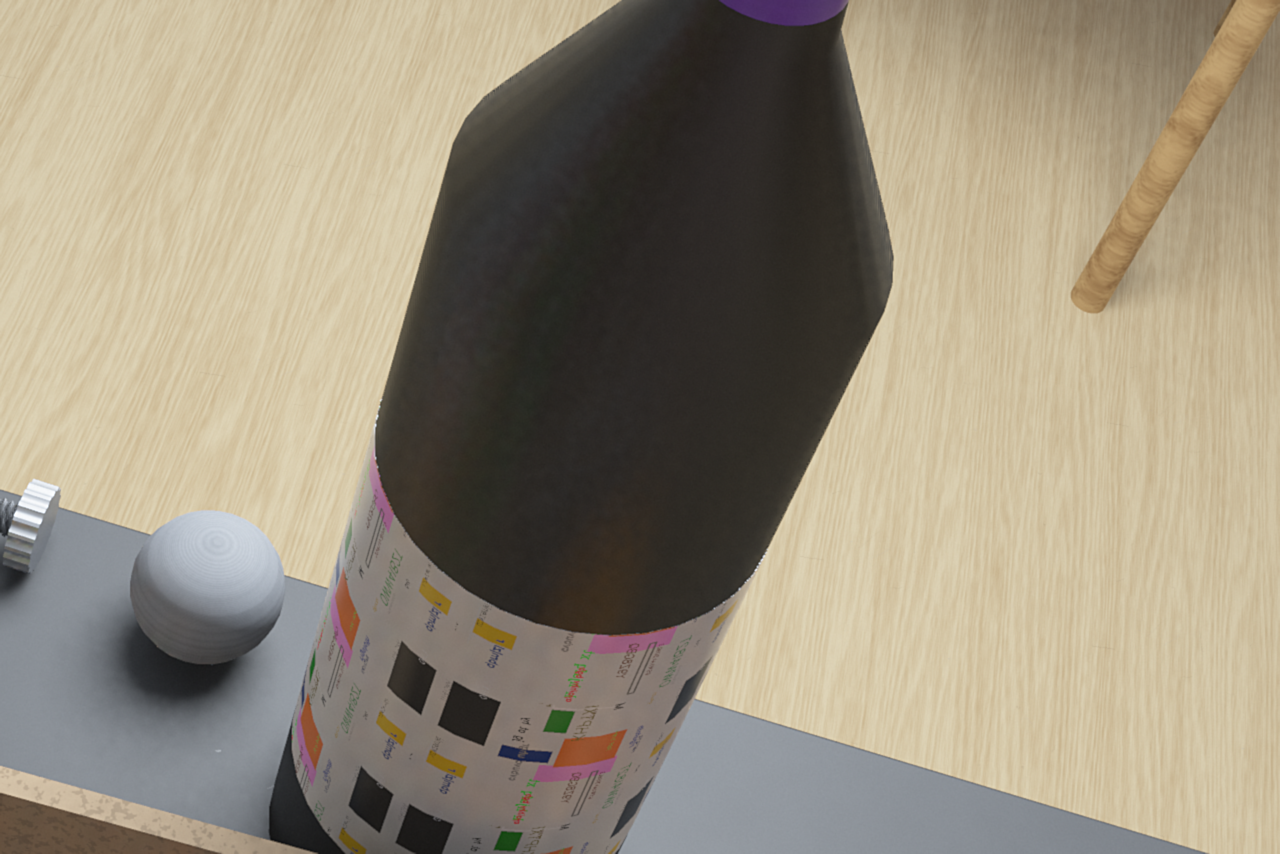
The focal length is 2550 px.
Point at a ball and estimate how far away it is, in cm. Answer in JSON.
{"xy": [207, 587], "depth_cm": 64.3}
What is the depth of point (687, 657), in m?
0.538
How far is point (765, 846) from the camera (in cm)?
68.0
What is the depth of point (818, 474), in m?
1.726
